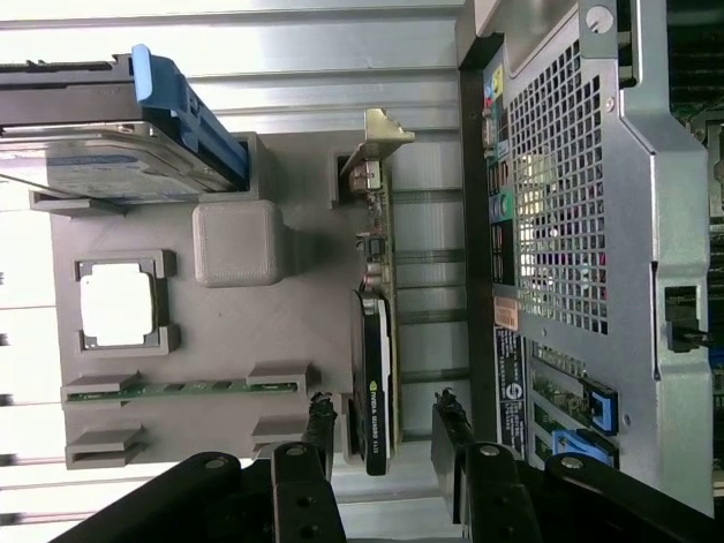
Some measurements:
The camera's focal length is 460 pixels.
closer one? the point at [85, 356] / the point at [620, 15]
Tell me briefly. Looks like the point at [620, 15].
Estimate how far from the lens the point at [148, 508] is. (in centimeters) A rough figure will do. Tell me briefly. About 8 cm.
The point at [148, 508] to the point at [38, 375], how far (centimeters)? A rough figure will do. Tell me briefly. Looks like 28 cm.
